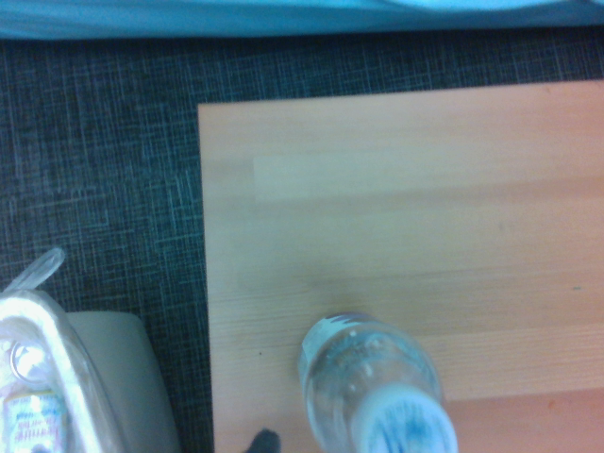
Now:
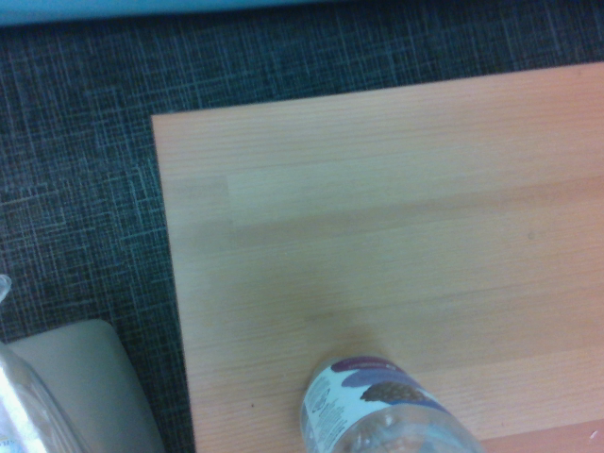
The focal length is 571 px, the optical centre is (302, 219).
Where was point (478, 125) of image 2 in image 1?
[459, 137]
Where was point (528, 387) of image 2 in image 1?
[494, 357]
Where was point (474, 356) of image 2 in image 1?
[449, 326]
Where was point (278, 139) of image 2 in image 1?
[296, 138]
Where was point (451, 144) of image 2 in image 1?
[436, 151]
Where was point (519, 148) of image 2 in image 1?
[492, 157]
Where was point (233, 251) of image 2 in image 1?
[253, 224]
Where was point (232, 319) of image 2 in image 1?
[249, 279]
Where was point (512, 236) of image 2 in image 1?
[485, 228]
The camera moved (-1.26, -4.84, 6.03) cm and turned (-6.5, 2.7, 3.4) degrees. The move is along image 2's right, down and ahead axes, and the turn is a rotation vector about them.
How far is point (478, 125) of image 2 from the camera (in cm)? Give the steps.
Match in image 1: (459, 137)
Lens distortion: small
Corrected for the turn = (459, 137) rotated by (6.5, -2.7, -3.4) degrees = (427, 62)
Disparity in y = 62 - 125 = -63 px
Pixels from centre = 62 - 219 = -157 px
Depth = (focal length × move down - pixels from centre × move ahead) / disparity = (571 × (-4.84) - (-157) × 6.03) / (-63) = (-2763.64 - (-946.71)) / (-63) = -1816.93 / (-63) = 28.8 cm
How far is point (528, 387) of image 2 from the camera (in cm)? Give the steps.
Match in image 1: (494, 357)
Lens distortion: small
Corrected for the turn = (494, 357) rotated by (6.5, -2.7, -3.4) degrees = (467, 278)
Disparity in y = 278 - 387 = -109 px
Pixels from centre = 278 - 219 = 59 px
Depth = (focal length × move down - pixels from centre × move ahead) / disparity = (571 × (-4.84) - 59 × 6.03) / (-109) = (-2763.64 - 355.77) / (-109) = -3119.41 / (-109) = 28.6 cm
